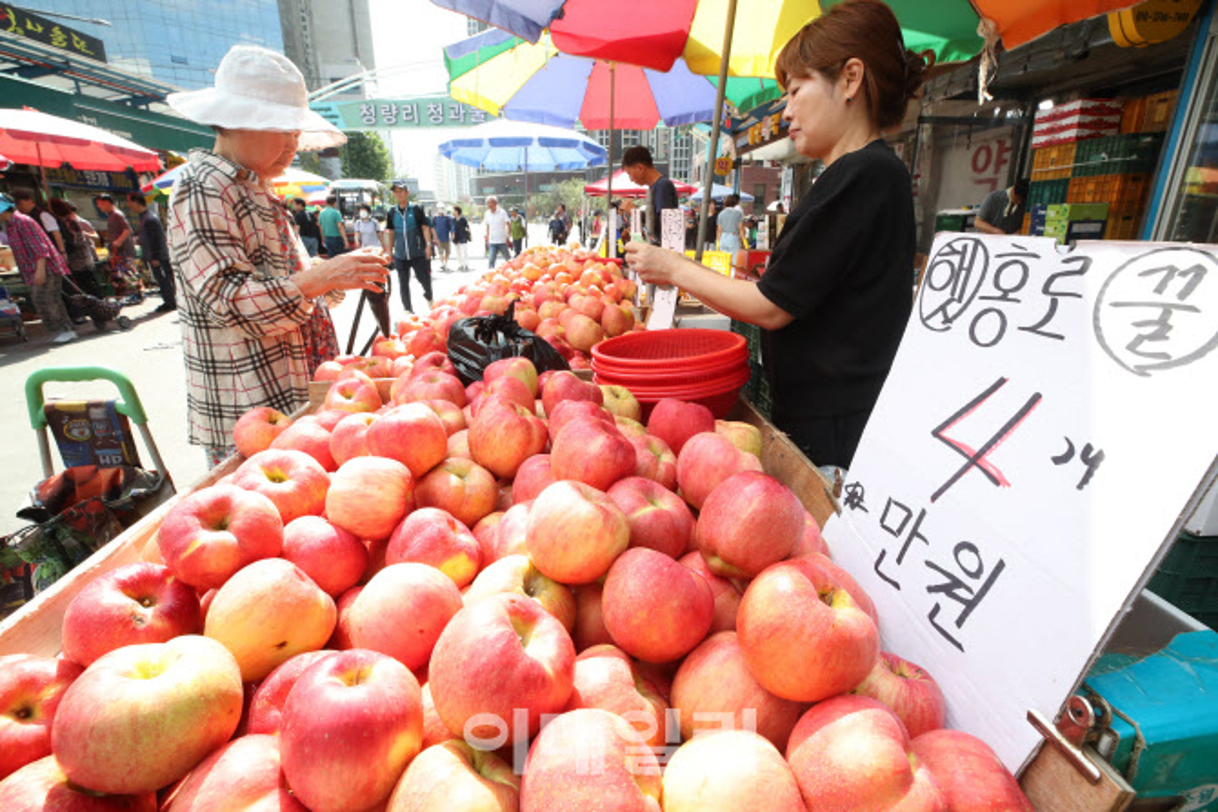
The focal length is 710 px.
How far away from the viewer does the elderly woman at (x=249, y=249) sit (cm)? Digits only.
137.0
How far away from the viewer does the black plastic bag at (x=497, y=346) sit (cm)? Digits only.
135.9
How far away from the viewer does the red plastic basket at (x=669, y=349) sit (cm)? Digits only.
146.5
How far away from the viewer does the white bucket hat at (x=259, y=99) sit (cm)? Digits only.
134.0
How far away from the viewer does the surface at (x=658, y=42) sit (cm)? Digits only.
199.1
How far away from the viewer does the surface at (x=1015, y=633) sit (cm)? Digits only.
65.7
